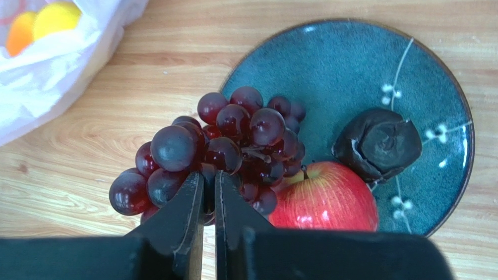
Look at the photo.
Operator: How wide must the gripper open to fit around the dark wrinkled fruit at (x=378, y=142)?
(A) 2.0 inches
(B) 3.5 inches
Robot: A
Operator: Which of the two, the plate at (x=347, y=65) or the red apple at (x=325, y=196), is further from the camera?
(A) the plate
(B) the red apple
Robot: A
